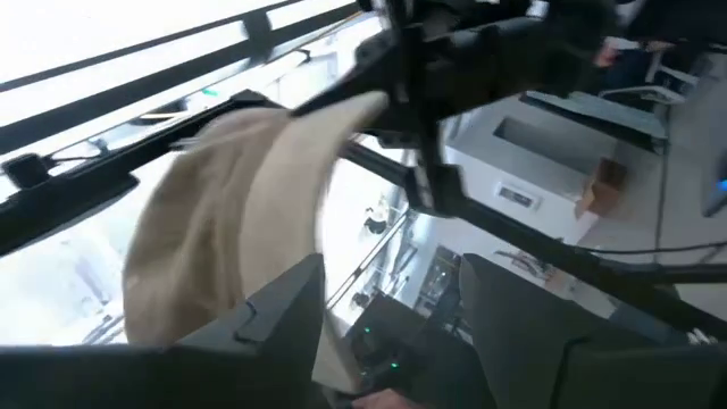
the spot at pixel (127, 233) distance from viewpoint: 2.23 m
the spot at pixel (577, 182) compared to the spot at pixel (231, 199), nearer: the spot at pixel (231, 199)
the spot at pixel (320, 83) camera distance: 3.21 m
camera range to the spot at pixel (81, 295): 2.11 m
